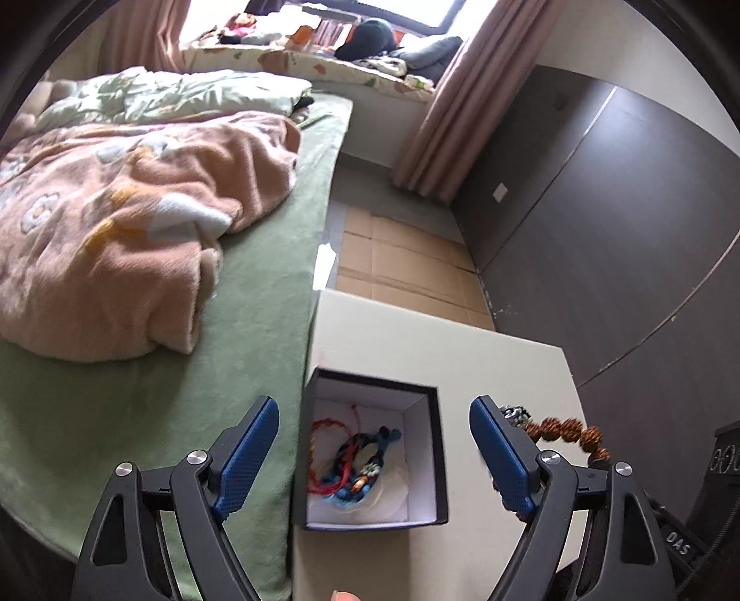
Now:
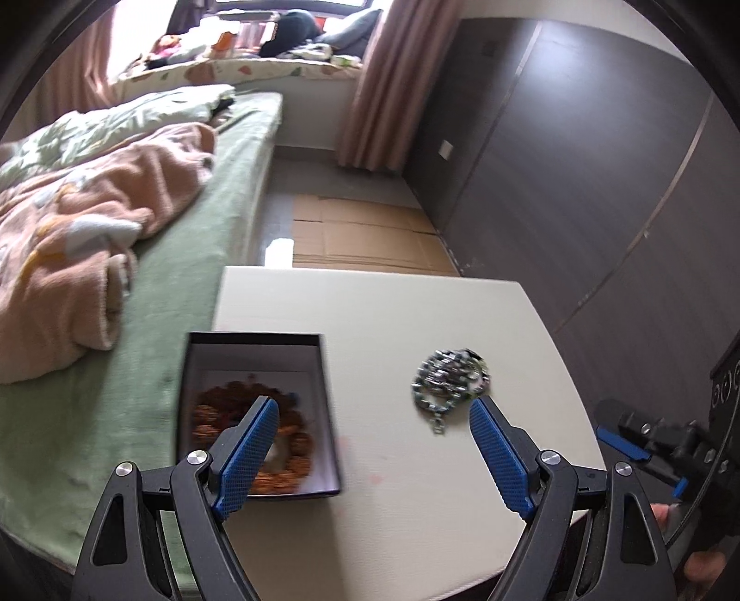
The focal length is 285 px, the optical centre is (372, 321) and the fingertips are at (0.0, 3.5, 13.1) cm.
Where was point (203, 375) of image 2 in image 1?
[313, 404]
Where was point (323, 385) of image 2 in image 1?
[439, 433]
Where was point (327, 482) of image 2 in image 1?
[418, 514]
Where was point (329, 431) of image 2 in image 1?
[437, 473]
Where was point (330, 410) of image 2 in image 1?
[444, 457]
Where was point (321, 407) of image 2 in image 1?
[429, 450]
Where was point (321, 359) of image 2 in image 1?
[437, 409]
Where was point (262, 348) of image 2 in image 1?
[378, 390]
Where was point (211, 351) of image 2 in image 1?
[329, 385]
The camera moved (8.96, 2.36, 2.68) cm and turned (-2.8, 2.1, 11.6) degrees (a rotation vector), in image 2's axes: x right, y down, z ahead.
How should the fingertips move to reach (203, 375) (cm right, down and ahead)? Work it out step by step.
Same point in image 1: (313, 404)
Lens distortion: too large to triangulate
Estimated depth ≈ 18.3 cm
Right of the camera ≈ -12.6 cm
Down from the camera ≈ 4.1 cm
Offset = (right, down, depth) - fingertips = (-12.6, 4.1, 18.3) - (0.0, 3.5, 13.1) = (-12.6, 0.6, 5.2) cm
Between the fingers? no
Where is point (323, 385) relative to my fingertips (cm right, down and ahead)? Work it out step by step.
Same point in image 1: (439, 433)
Lens distortion: small
Without the rotation = (439, 433) rotated by (2.8, -2.1, -11.6) degrees = (446, 402)
Shift in x = 446 - 323 = 123 px
Pixels from centre = 446 - 372 = 74 px
Depth = (focal length × move right - pixels from centre × move ahead) / shift = (285 × 8.96 - 74 × 2.68) / 123 = (2553.6 - 198.32) / 123 = 2355.28 / 123 = 19.1 cm
Right of the camera ≈ -3.4 cm
Down from the camera ≈ 4.4 cm
Offset = (right, down, depth) - fingertips = (-3.4, 4.4, 19.1) - (0.0, 3.5, 13.1) = (-3.4, 0.9, 6.0) cm
Between the fingers? no
